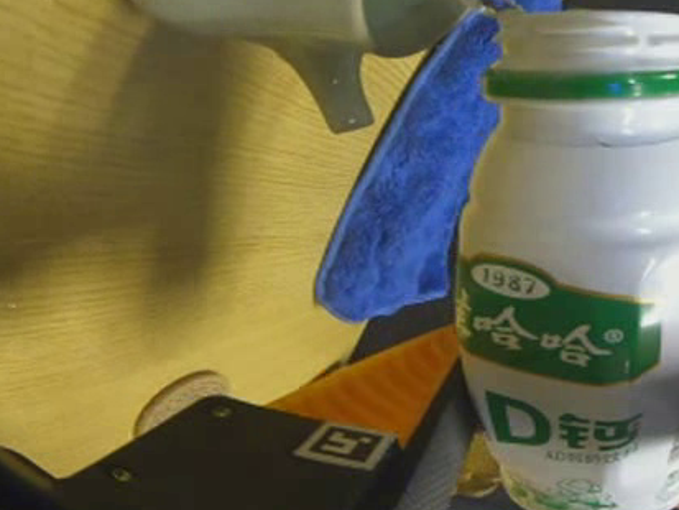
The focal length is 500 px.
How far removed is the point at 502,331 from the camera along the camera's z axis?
0.091 meters

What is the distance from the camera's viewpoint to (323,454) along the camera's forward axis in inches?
3.29

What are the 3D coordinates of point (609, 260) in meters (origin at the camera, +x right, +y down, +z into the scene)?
(0.043, 0.002, 0.073)

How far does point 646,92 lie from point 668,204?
22 millimetres

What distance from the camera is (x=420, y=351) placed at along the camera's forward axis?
0.438ft

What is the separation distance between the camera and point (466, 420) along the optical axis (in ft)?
0.410

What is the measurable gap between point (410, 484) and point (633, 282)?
2.43 inches

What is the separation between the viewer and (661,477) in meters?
0.099

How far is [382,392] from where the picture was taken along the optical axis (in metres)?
0.114

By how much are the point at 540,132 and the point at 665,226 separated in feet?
0.094

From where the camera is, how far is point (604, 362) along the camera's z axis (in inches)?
3.15

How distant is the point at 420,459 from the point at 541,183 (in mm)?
67

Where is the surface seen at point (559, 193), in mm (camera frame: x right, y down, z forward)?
(36, -11, 76)

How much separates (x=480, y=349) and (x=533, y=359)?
1.3 cm

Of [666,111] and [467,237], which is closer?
[666,111]

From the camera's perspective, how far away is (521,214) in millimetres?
81

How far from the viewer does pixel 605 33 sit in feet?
0.213

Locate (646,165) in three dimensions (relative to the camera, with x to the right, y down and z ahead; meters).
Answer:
(0.050, -0.016, 0.069)

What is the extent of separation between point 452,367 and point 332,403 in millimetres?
35
